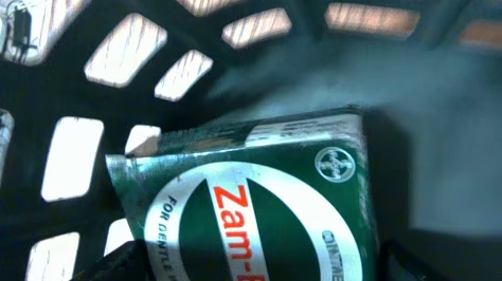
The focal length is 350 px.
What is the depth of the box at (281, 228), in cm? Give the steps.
Actual span ~ 5.5 cm
Endpoints: (146, 246), (372, 216)
Span in the image = sqrt((372 - 146)**2 + (246 - 216)**2) = 228 px
Distance = focal length * actual span / span in the image = 350 * 5.5 / 228 = 8.4 cm
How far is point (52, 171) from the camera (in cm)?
7.5
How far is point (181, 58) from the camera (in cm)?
8.8
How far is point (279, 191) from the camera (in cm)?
7.5
